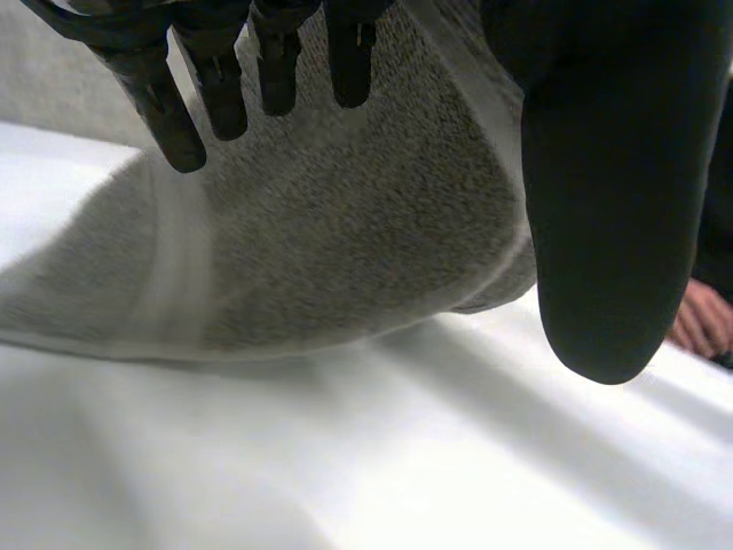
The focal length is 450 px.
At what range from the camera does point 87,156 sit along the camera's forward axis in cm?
53.0

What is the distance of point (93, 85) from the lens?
0.57 metres

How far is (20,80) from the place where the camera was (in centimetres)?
52.4

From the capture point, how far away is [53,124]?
1.846ft

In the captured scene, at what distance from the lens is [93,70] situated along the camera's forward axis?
0.57 m

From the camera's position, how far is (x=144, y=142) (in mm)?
646

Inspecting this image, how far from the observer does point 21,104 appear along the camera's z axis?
53.4 centimetres

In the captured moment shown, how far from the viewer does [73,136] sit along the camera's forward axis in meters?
0.58
